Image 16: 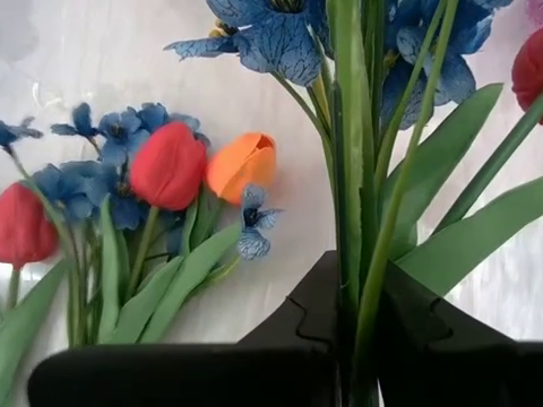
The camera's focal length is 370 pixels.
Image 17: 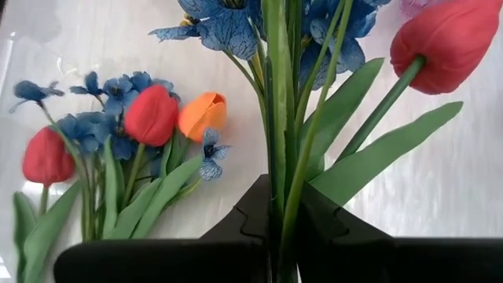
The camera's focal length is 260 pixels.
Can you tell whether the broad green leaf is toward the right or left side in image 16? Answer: left
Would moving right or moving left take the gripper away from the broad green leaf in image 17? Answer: right
